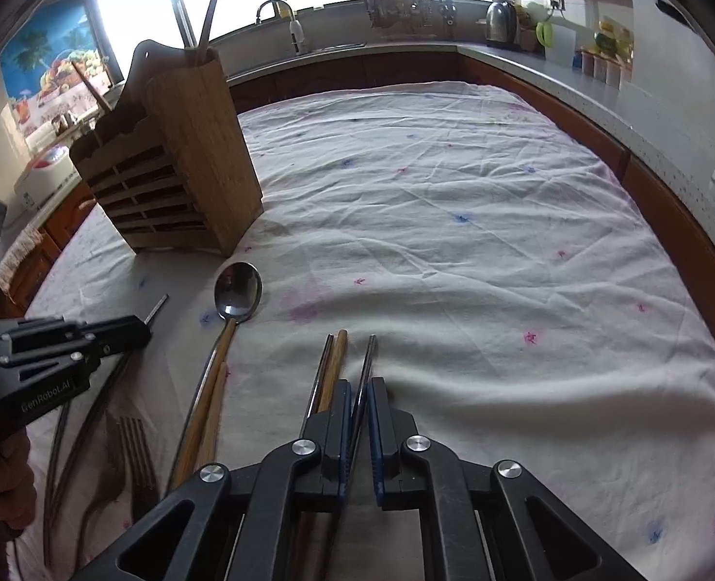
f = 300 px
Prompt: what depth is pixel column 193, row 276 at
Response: 194 mm

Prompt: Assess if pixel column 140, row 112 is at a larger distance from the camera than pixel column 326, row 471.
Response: Yes

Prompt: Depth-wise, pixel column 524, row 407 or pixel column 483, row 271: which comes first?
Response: Pixel column 524, row 407

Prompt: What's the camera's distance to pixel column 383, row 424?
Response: 84 mm

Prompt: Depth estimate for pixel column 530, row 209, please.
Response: 183 mm

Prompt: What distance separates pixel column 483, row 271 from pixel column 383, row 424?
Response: 107 mm

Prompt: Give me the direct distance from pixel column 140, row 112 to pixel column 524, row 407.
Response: 252 mm

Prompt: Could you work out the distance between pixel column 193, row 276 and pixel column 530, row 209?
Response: 248 mm

